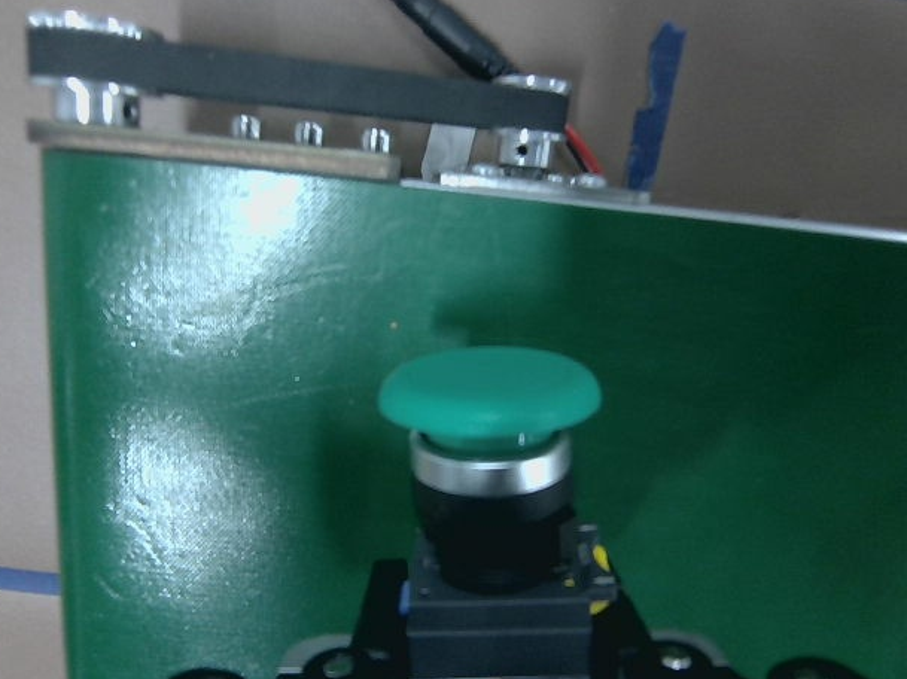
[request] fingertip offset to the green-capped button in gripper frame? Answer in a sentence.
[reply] Relative to the jaws and in their own frame, the green-capped button is 0.004 metres to the left, 0.052 metres up and 0.027 metres back.
